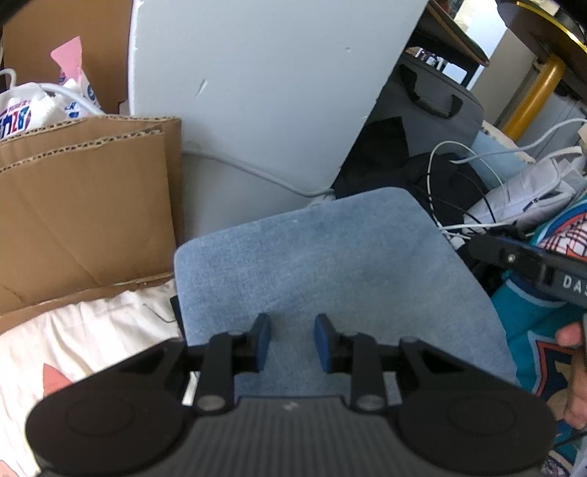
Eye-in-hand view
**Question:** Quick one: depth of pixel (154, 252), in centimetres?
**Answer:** 24.5 centimetres

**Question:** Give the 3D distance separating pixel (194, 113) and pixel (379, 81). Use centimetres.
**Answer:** 19.0 centimetres

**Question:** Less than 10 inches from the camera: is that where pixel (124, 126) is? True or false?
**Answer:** true

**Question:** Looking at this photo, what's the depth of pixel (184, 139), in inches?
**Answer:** 7.6 inches

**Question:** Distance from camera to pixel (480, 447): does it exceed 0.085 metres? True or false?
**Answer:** false

